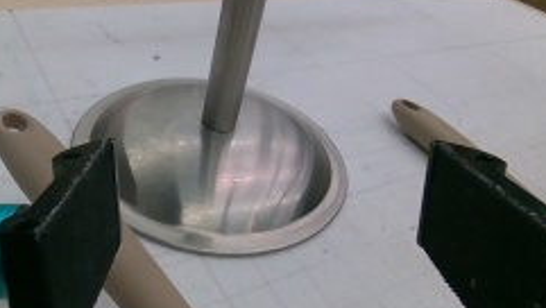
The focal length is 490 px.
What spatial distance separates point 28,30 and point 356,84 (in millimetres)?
242

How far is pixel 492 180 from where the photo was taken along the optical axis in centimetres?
8.7

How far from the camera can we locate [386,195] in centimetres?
27.5

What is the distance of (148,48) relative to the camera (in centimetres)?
35.0

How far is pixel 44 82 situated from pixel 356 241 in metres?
0.204

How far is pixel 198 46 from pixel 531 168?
243 mm

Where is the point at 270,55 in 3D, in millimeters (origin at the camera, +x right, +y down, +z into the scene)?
(-3, -77, 383)

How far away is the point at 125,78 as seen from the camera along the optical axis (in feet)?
1.025

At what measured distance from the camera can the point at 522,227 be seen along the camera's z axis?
77 mm

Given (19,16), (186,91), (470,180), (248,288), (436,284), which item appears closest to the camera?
(470,180)

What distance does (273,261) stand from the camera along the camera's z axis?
0.717 ft

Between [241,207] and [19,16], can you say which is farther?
[19,16]

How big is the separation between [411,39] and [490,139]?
0.155 m

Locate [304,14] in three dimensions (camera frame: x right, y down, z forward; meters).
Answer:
(0.028, -0.131, 0.468)

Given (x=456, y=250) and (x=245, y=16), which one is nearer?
(x=456, y=250)

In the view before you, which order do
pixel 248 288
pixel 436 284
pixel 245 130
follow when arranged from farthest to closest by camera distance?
pixel 245 130 → pixel 436 284 → pixel 248 288

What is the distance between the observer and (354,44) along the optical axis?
43.7 centimetres

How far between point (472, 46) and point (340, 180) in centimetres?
29.0

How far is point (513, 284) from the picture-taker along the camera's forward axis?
7.9 centimetres

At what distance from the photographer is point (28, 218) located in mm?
67

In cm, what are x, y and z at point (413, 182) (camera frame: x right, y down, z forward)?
(7.9, 1.6, 29.1)

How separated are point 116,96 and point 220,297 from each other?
0.147m

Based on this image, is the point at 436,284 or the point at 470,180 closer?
the point at 470,180
